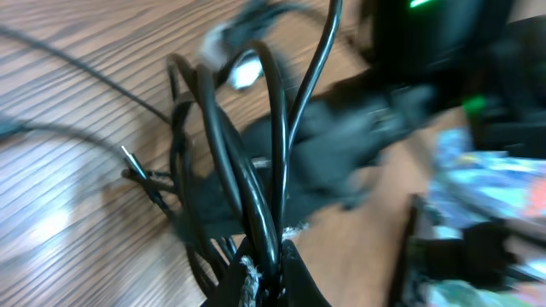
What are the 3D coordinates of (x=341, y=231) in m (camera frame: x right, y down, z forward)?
(0.095, 0.108, 0.388)

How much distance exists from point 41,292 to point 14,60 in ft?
0.520

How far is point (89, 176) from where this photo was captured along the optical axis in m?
0.204

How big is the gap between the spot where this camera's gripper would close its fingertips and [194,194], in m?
0.075

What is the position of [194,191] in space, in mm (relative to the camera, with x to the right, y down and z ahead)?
(-44, 21, 156)

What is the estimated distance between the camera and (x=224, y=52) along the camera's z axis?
0.161 m

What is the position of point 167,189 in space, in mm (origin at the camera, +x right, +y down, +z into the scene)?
(-89, 30, 232)

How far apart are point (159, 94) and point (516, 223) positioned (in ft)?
1.487

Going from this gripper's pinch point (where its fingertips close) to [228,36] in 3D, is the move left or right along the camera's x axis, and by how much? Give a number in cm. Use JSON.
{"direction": "left", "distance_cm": 2.5}

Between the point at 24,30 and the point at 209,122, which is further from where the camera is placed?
the point at 24,30

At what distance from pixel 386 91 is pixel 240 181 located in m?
0.129

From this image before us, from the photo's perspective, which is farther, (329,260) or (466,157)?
(466,157)

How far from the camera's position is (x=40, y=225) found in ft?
0.583

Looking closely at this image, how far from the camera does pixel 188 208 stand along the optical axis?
15.8 cm

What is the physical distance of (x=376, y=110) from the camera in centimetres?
16.9

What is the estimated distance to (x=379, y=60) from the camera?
0.164 m

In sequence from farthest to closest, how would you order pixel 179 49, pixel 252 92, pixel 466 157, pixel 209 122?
pixel 466 157, pixel 252 92, pixel 179 49, pixel 209 122

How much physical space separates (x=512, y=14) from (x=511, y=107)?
0.161ft

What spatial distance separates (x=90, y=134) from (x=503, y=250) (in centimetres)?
47.2

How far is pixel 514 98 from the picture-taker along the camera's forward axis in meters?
0.152

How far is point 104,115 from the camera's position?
22.3 cm

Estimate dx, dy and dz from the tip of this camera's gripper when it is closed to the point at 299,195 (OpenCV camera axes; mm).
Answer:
(14, -11, 54)

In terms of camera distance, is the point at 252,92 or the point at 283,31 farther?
the point at 283,31

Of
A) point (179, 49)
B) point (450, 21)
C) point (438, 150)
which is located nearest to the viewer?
point (450, 21)

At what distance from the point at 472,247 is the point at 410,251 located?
0.096 m

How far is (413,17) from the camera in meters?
0.138

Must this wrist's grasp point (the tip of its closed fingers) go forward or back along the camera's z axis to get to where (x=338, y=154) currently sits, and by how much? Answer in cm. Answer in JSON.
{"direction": "forward", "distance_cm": 5.8}
